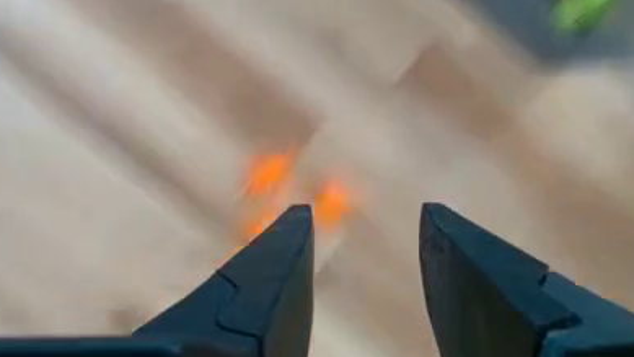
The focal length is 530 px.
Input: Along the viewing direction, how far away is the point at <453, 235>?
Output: 0.089 m.
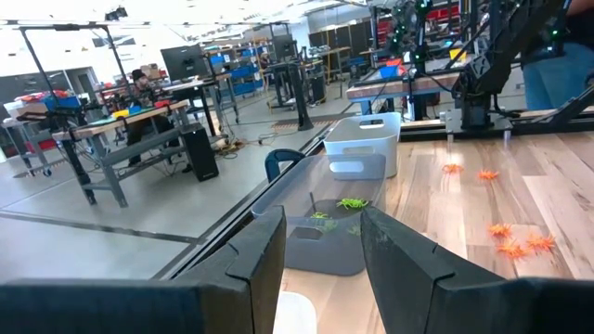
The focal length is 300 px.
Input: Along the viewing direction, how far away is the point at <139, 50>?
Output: 4.402 m.
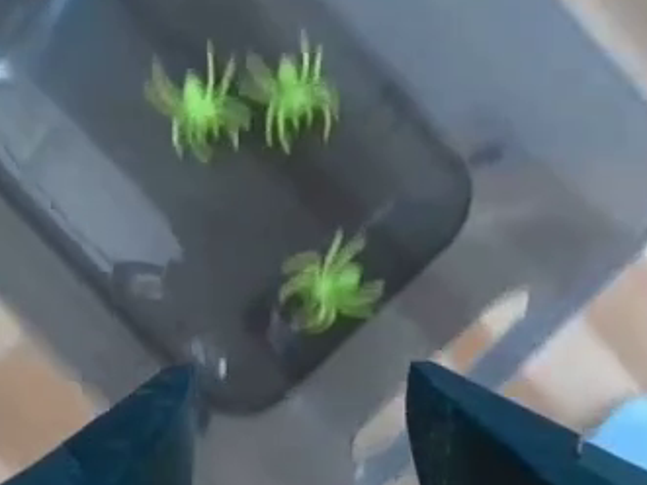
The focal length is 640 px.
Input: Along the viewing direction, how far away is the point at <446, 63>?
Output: 0.221 m.
